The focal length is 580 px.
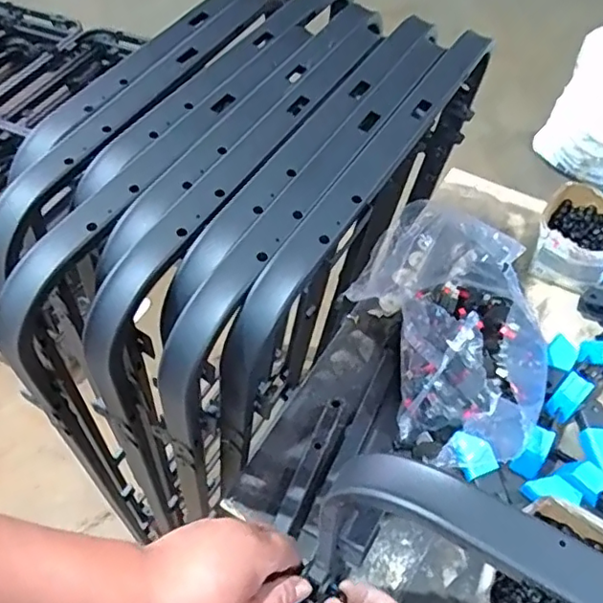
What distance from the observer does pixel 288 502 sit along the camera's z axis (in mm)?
601

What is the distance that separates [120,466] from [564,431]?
28.43 inches

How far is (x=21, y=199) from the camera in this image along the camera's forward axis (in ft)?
1.637

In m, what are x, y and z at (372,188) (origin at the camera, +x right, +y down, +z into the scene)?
(0.059, -0.094, 0.479)

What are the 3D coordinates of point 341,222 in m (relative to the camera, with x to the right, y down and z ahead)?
(0.031, -0.062, 0.454)

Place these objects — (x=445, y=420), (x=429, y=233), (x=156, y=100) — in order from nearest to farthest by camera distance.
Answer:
(x=156, y=100)
(x=445, y=420)
(x=429, y=233)

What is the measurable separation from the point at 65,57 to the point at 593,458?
6.468 ft

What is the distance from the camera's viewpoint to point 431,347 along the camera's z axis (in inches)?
25.31

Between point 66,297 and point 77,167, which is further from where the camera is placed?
point 66,297

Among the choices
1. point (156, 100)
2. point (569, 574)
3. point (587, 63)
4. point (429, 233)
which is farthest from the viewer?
point (587, 63)

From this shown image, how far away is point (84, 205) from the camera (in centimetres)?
47.7

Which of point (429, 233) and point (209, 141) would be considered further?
point (429, 233)

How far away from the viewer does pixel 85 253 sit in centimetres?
45.8

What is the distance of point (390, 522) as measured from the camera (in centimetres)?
60.5

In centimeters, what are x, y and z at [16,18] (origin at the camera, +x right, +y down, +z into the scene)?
(-100.6, -99.9, 204.6)

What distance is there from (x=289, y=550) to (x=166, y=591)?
10.6 cm

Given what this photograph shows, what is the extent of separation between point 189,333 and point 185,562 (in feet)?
0.515

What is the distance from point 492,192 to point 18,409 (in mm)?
1288

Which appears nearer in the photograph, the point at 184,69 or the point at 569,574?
the point at 569,574

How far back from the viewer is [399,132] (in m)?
0.524

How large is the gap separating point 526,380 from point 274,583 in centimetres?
37.0

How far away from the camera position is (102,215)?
0.472m

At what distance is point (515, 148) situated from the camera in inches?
85.07
